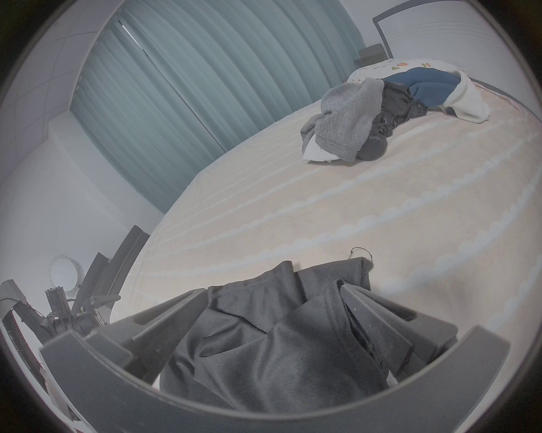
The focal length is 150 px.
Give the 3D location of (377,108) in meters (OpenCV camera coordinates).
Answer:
(0.196, -0.200, 0.193)

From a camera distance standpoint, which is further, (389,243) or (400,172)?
(400,172)

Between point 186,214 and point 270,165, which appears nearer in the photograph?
point 270,165

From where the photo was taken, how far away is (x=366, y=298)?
6.7 centimetres

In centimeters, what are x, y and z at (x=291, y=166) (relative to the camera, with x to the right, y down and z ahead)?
(5.0, -11.9, 33.7)

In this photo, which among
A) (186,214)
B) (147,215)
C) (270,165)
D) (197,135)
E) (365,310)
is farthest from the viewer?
(147,215)

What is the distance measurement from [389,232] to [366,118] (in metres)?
0.195

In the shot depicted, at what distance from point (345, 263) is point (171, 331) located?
138 mm

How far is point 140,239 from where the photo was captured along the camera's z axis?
170.9 centimetres

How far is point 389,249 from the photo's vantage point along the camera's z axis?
0.391ft

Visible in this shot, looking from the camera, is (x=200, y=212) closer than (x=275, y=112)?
Yes

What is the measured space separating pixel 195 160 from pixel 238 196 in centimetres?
147.2

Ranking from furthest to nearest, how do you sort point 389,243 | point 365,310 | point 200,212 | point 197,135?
point 197,135 > point 200,212 > point 389,243 > point 365,310

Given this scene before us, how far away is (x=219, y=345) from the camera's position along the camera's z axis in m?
0.120

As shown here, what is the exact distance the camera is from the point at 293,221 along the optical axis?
0.717 feet

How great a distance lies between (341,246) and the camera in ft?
0.501

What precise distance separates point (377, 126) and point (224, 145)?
1479 millimetres

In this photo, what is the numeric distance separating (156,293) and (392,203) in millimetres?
533

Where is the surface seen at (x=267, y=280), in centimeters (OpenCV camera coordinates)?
(-0.4, 7.3, 15.9)

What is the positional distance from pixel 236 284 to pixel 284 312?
80 mm

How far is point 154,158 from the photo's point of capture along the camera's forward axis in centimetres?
144.1

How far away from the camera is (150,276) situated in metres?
0.402

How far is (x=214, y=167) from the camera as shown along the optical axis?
1031mm
